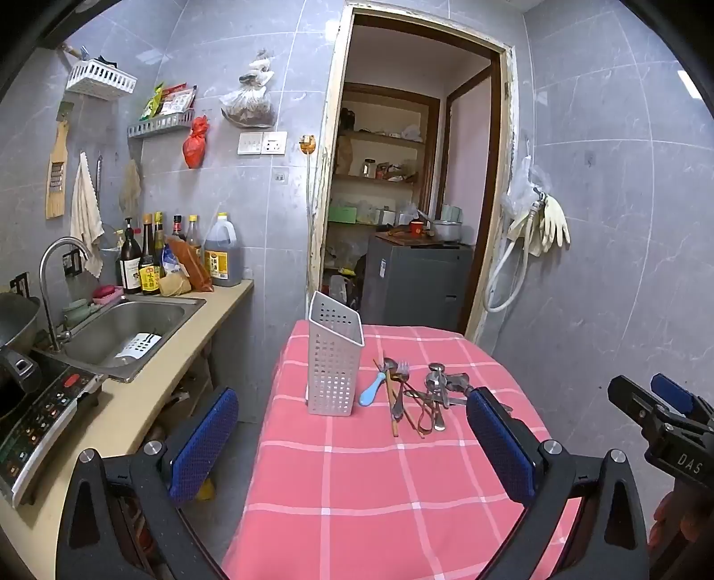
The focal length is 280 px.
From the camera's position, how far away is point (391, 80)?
2032mm

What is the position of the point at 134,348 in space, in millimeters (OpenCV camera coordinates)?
(-639, 141, 579)

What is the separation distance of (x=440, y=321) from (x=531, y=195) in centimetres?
109.8

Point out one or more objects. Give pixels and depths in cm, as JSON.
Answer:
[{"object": "steel sink", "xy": [130, 329], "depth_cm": 67.9}, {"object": "white perforated utensil holder", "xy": [333, 362], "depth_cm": 39.5}, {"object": "blue-handled spoon", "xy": [371, 390], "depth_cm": 49.4}, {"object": "pink checked tablecloth", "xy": [357, 468], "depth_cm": 31.8}, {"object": "fork", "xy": [403, 372], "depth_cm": 55.9}, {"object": "grey cabinet", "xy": [414, 280], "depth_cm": 173.6}]

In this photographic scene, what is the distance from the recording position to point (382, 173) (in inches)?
98.89

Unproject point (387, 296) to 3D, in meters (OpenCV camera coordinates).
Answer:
(0.210, -0.022, 1.745)

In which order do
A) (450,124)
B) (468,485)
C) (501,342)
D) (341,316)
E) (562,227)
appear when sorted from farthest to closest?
(450,124)
(501,342)
(562,227)
(341,316)
(468,485)

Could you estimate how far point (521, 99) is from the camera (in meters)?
0.967

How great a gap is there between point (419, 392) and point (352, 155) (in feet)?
8.305

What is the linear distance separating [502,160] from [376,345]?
1.235 meters

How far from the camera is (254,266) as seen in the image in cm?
117.5

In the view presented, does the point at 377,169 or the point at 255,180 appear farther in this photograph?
the point at 377,169

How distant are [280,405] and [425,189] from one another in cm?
260.6

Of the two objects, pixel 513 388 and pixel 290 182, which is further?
pixel 290 182

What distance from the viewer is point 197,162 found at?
0.942 m

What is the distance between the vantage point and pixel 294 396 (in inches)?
17.69

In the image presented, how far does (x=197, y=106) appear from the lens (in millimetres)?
875

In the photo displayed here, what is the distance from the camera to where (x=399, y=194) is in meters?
2.617
